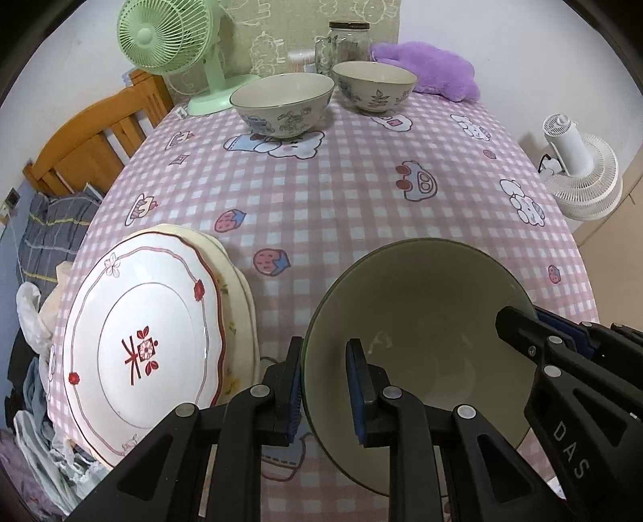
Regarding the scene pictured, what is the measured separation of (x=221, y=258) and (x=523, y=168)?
42.3 cm

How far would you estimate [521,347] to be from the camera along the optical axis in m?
0.090

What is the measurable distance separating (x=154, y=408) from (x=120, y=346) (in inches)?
2.35

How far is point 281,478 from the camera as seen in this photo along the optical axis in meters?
0.128

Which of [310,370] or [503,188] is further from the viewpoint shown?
[503,188]

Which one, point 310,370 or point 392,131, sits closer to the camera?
point 310,370

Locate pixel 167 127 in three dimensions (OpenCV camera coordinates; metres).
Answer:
(-0.301, -0.295, 0.336)

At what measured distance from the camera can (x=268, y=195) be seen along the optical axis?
9.14 inches

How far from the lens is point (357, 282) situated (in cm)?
11.8

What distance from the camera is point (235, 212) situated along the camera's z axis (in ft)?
0.738

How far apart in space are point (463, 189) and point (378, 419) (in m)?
0.261

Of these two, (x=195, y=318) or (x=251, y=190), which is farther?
(x=251, y=190)

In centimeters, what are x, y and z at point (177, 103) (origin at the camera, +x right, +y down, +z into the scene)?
(-34.8, -42.1, 39.6)

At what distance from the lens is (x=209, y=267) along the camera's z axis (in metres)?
0.139

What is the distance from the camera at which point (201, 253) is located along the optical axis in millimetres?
147

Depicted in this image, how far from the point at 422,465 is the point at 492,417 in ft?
0.309

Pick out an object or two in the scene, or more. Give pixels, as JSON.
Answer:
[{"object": "white fan", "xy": [579, 169]}, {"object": "wooden chair", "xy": [93, 136]}, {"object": "glass jar", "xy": [347, 40]}, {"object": "green fan", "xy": [168, 44]}, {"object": "purple plush", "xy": [434, 72]}]

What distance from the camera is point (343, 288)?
0.115 m
